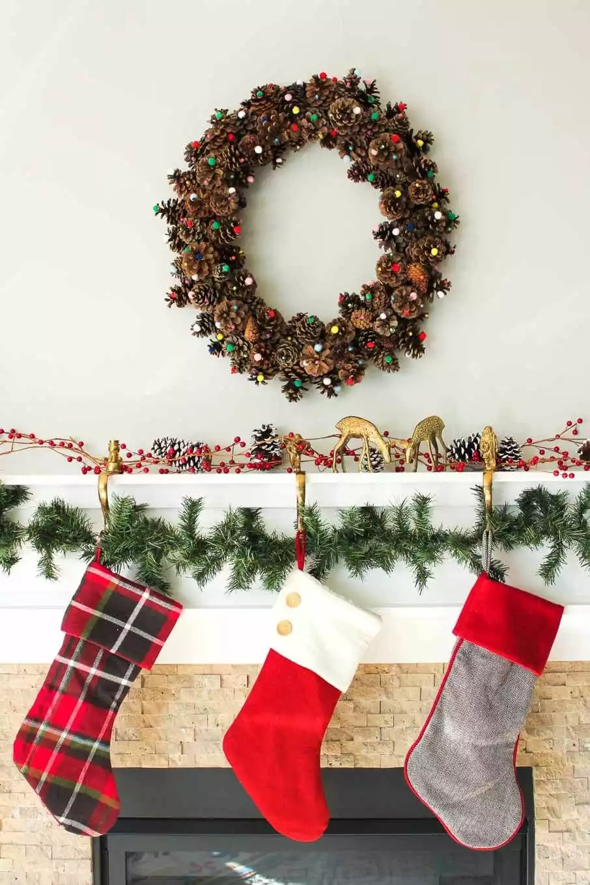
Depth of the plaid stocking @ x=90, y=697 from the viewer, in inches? Roughly 57.5 in.
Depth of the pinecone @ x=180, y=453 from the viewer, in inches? Roughly 61.6 in.
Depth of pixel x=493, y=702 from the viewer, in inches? Roughly 57.2 in.
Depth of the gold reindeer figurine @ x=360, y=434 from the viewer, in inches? Roughly 58.4 in.
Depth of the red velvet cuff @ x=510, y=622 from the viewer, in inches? Roughly 55.7 in.
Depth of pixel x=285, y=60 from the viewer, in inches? Roughly 64.8 in.
